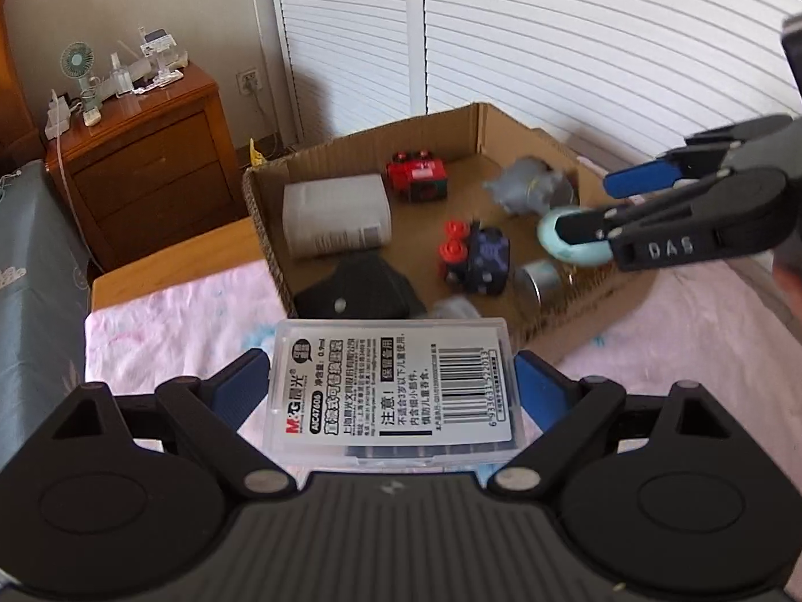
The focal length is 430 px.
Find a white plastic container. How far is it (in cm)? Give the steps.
Pixel: (340, 214)
Edge pixels: (283, 222), (389, 209)
Span in the image = √((389 − 283)² + (222 − 209)²) = 107 px
Real span ≈ 8.3 cm
Distance from the camera = focal length × real span / span in the image = 430 × 8.3 / 107 = 33.4 cm
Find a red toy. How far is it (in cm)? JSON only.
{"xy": [417, 175], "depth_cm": 38.0}
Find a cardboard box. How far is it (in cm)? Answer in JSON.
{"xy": [477, 139], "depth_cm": 44.6}
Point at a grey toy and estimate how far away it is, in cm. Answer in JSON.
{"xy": [528, 185], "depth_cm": 33.3}
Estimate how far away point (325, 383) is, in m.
0.138
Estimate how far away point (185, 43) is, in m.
1.144
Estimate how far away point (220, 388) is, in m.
0.110
